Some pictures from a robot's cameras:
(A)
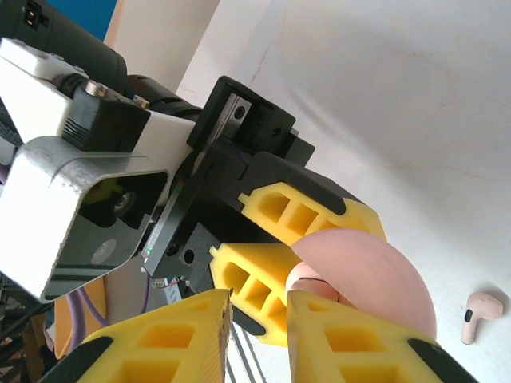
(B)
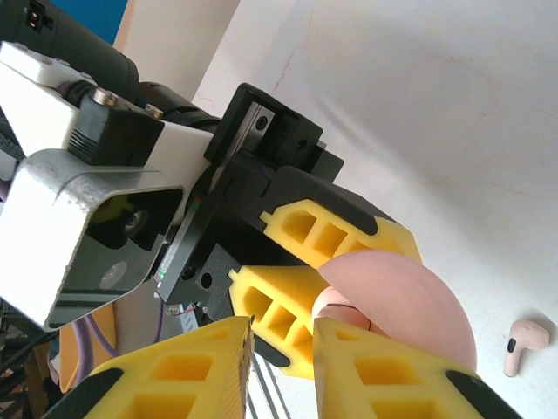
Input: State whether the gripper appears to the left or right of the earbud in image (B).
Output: Left
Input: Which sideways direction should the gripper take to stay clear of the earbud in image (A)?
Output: Left
